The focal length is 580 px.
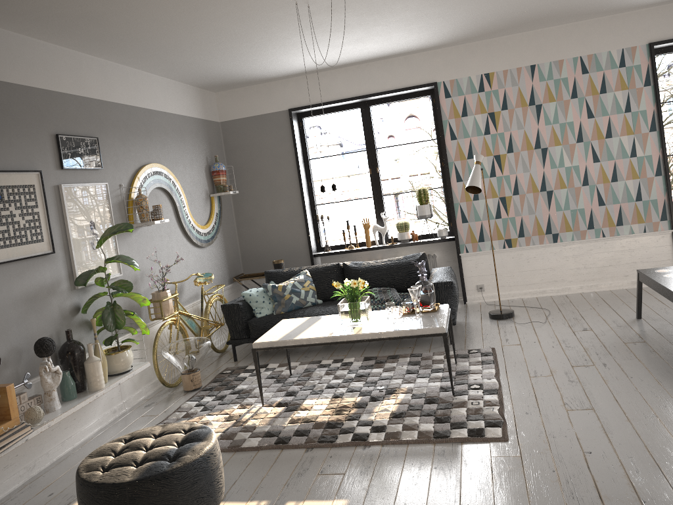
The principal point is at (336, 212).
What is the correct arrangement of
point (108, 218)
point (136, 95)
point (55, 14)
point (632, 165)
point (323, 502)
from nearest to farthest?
point (323, 502) → point (55, 14) → point (108, 218) → point (136, 95) → point (632, 165)

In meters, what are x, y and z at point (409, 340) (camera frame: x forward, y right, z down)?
(5.64, 0.71, 1.24)

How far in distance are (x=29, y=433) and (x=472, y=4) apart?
184 inches

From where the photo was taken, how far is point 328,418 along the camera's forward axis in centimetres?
396

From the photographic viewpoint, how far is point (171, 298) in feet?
17.1

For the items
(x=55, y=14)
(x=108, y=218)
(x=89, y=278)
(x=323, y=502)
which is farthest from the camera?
(x=108, y=218)

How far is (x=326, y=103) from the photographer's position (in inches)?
279

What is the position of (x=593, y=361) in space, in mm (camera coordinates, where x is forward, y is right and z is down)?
(4372, 1935, 1117)

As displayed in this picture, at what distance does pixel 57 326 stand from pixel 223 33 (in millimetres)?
2662

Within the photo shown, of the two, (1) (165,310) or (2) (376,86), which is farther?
(2) (376,86)

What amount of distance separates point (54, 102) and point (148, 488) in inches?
120

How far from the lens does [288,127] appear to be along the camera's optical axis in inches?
285

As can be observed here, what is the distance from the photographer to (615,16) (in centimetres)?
632

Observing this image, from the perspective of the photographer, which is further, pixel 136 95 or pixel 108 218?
pixel 136 95

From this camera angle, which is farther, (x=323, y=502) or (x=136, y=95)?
(x=136, y=95)

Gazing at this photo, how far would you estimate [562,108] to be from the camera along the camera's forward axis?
6505 millimetres

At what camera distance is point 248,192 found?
24.4ft

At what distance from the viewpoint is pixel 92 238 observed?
15.3 feet

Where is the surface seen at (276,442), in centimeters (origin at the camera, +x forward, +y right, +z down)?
(369, -38, 146)

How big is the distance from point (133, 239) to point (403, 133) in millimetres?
33383

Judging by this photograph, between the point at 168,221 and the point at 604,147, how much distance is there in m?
4.72

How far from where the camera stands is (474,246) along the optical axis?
6833 millimetres

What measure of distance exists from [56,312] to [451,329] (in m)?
3.00
